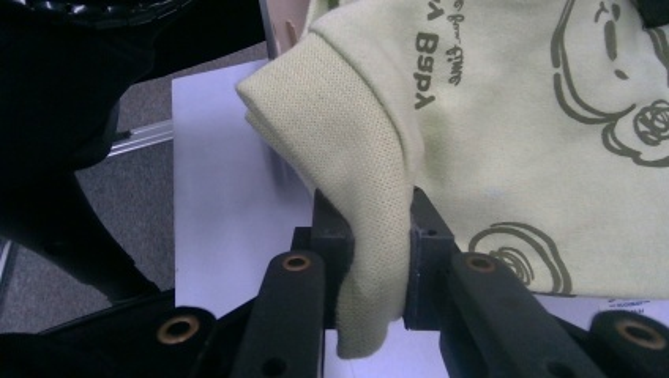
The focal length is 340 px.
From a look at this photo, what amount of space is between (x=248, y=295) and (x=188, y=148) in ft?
0.475

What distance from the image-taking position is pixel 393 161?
0.263ft

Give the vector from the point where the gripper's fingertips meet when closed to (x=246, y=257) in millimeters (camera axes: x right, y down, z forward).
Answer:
(-71, 43, 133)

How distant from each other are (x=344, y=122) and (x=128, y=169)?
126.8 cm

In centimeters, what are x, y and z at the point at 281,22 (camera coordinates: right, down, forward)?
(-4.6, -14.7, 30.3)

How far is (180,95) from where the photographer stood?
33.3 centimetres

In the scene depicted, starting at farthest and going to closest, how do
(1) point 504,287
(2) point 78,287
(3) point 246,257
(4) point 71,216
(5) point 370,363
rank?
(2) point 78,287 → (4) point 71,216 → (3) point 246,257 → (5) point 370,363 → (1) point 504,287

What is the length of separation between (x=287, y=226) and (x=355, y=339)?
17.6 centimetres

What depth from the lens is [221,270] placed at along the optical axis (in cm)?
24.3

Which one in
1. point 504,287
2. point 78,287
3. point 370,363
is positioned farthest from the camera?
point 78,287

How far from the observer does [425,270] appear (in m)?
0.077

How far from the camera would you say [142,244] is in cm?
100.8

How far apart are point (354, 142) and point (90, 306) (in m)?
1.141

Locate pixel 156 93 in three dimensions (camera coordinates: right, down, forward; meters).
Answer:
(-0.679, -0.365, 1.311)

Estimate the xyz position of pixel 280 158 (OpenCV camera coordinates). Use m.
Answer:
(-0.045, -0.025, 0.285)

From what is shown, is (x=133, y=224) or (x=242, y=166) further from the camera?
(x=133, y=224)

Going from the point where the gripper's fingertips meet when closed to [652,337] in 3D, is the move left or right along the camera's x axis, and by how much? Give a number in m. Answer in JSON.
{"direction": "right", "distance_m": 0.042}

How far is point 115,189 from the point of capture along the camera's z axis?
3.629ft

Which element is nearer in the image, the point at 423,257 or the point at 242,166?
the point at 423,257

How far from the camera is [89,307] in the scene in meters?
0.935

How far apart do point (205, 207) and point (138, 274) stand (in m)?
0.222

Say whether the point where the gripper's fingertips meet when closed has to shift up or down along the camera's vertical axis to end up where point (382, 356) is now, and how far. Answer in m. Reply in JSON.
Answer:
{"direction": "down", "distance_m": 0.095}

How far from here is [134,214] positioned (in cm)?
105.7

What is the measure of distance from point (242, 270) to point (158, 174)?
1.023m

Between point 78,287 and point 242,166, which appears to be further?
point 78,287

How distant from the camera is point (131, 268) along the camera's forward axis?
0.403 meters

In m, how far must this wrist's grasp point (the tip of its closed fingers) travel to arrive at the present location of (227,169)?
0.199
